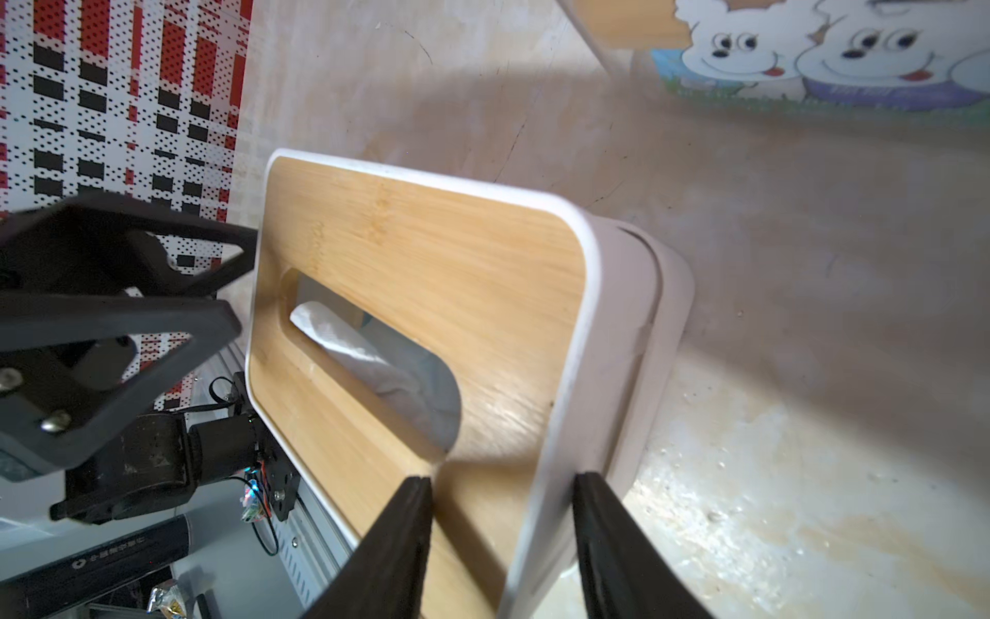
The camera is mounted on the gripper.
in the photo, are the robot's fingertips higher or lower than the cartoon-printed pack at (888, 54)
Lower

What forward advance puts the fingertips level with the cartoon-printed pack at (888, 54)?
About 4.4cm

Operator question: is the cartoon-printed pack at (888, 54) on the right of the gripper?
Yep

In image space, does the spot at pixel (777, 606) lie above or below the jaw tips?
Below

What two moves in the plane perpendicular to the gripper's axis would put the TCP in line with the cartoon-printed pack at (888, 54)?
Right: 9.9cm and up: 10.2cm

